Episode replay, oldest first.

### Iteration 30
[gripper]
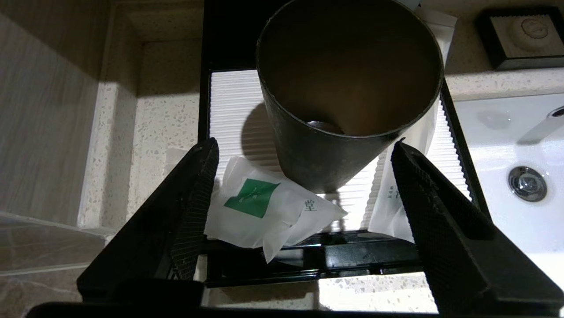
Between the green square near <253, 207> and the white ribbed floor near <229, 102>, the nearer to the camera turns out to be the green square.

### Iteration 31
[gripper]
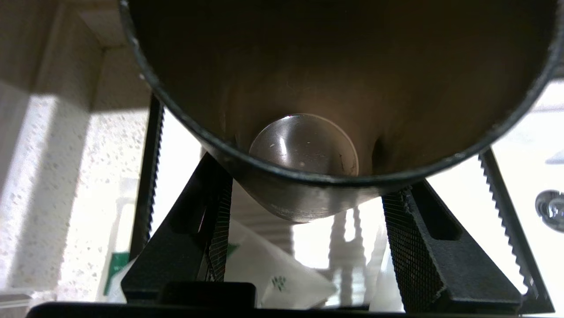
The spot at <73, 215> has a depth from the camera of 0.222 m.
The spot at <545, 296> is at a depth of 0.147 m.

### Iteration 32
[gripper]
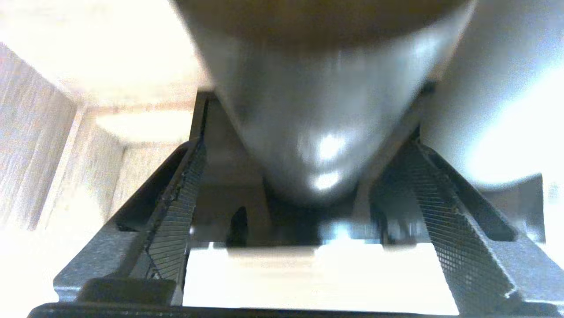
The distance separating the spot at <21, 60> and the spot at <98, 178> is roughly 0.089 m.
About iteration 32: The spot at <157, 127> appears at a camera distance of 0.228 m.
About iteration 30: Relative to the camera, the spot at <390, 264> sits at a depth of 0.208 m.
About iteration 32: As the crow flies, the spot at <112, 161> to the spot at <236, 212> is 0.139 m.
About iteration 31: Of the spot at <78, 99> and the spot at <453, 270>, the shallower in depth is the spot at <453, 270>.
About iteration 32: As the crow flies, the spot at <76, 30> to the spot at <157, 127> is 0.081 m.
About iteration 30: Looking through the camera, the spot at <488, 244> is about 0.069 m away.
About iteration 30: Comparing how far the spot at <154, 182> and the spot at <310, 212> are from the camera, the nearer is the spot at <310, 212>.
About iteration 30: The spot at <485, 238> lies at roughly 0.071 m from the camera.
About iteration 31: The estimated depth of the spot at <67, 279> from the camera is 0.206 m.
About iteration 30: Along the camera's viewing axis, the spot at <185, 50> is 0.337 m out.
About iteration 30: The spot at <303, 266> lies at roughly 0.210 m from the camera.
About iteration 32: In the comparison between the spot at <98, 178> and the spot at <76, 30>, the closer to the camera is the spot at <76, 30>.
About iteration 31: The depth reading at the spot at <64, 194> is 0.218 m.
